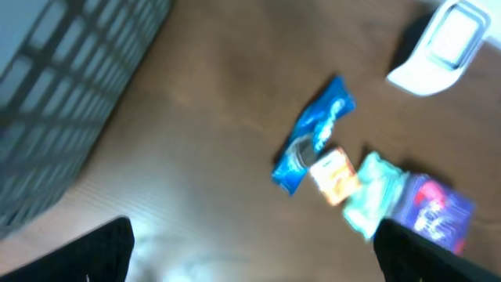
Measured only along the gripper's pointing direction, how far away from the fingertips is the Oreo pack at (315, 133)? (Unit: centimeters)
Approx. 27.2 cm
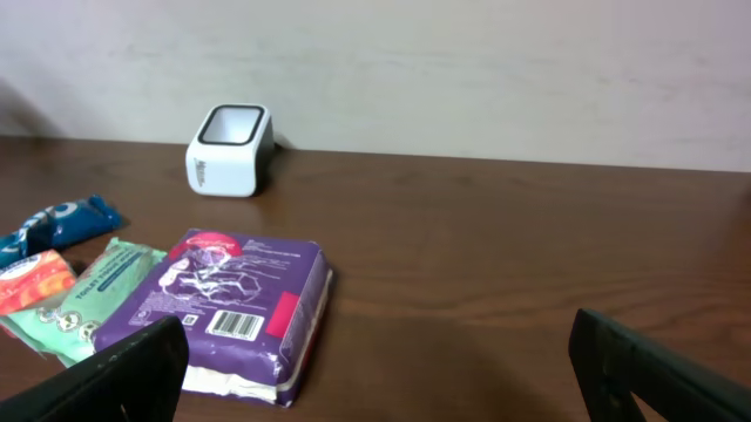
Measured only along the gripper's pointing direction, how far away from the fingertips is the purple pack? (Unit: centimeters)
Approx. 12.5 cm
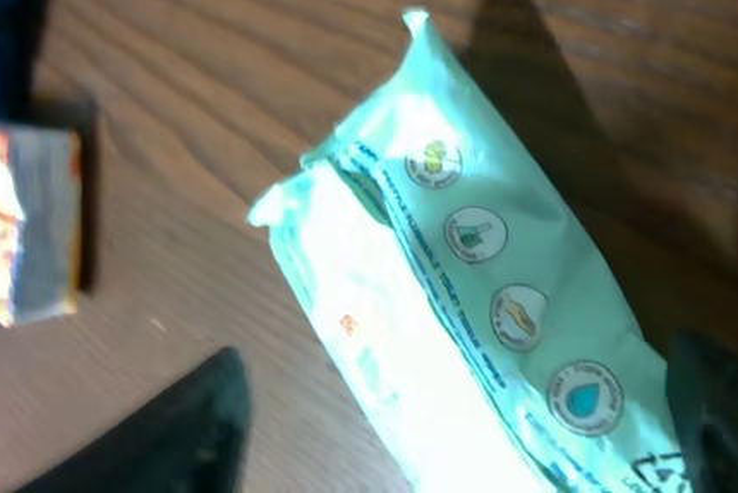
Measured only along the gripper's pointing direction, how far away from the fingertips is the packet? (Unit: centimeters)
Approx. 2.0 cm
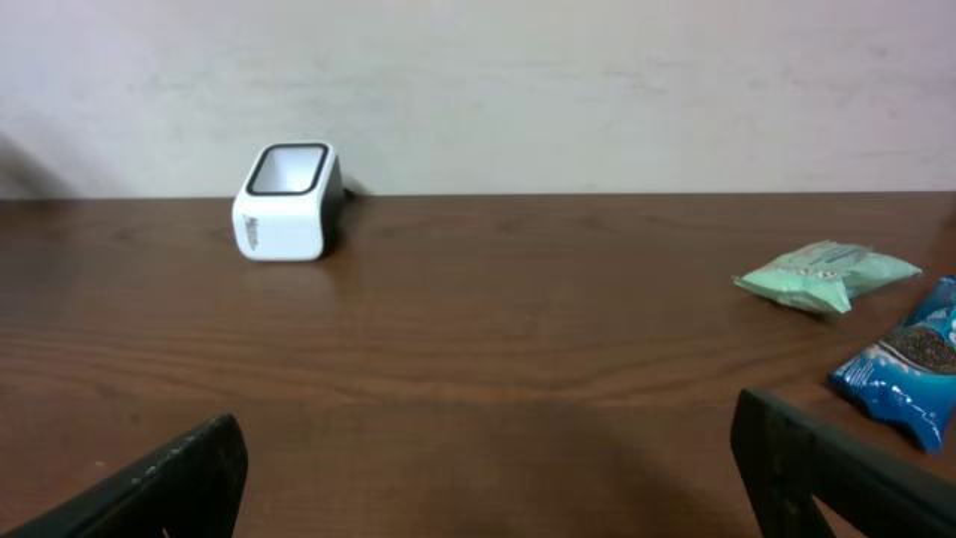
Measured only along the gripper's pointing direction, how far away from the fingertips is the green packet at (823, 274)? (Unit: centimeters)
Approx. 26.3 cm
